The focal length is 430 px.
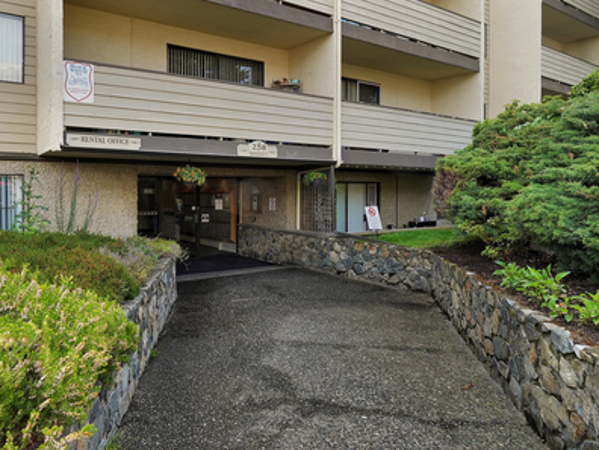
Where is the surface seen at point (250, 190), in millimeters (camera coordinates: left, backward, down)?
(1698, -13911, -1167)

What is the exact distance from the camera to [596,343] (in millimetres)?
3497

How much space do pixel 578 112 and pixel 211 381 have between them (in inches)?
235

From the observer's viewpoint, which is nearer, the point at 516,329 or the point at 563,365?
the point at 563,365

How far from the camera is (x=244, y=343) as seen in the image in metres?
5.85

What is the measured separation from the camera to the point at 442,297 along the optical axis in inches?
306

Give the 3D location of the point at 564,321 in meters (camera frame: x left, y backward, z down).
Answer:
(-2.15, -4.00, 0.78)

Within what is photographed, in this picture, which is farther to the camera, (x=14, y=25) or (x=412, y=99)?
(x=412, y=99)

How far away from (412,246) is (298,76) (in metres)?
5.65

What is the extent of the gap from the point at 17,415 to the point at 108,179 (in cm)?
845

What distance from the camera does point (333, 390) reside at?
4611 millimetres

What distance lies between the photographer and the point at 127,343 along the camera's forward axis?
10.6 ft

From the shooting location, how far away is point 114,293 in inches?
172

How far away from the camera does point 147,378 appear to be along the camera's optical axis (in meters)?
4.65

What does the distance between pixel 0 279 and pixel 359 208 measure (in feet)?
41.0

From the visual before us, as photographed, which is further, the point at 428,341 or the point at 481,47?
the point at 481,47

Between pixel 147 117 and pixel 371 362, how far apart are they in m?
6.06

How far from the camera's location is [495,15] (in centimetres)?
1598

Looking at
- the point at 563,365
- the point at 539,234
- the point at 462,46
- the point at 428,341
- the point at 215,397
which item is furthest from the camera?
the point at 462,46

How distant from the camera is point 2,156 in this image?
7.86m

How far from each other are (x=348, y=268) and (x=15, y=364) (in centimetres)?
887

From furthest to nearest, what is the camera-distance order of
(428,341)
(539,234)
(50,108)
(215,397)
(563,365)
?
(50,108) > (428,341) > (539,234) > (215,397) > (563,365)

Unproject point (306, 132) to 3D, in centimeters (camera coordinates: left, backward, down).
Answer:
(-9, -1053, -229)
